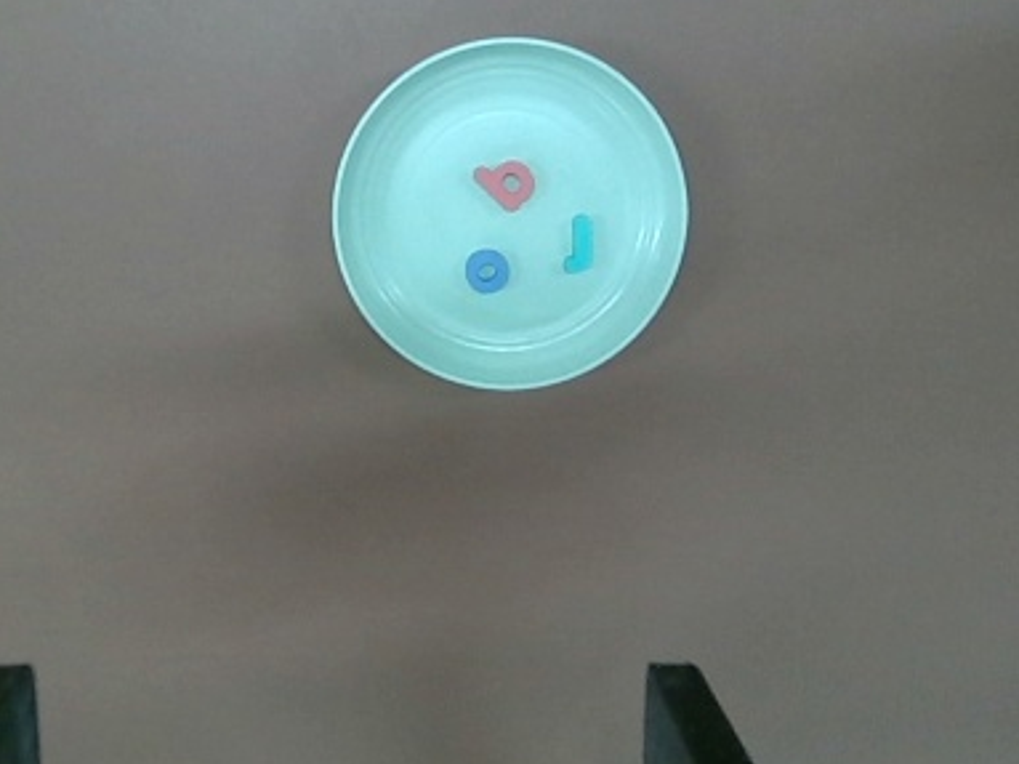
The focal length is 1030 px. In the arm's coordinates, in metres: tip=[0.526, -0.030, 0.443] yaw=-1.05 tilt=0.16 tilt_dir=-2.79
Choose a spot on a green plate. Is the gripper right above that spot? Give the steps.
Green plate: at (512, 211)
Spot straight below the gripper: (412, 217)
Error right in the image ≈ 0.057 m
Error up in the image ≈ 0.003 m
Image right, in the arm's axes = (cos(yaw), sin(yaw)) = (cos(-1.05), sin(-1.05)) = (0.498, -0.867)
Image up, in the arm's axes = (-sin(yaw), cos(yaw)) = (0.867, 0.498)
Move = error right * image right + error up * image up = 0.057 * (0.498, -0.867) + 0.003 * (0.867, 0.498) = (0.031, -0.048) m
New position = tip + move = (0.526, -0.030) + (0.031, -0.048) = (0.557, -0.078) m
Length of the move = sqrt(0.031^2 + (-0.048)^2) = 0.057 m
Lined up (within 0.02 m)? 0.057 >= 0.02, so no
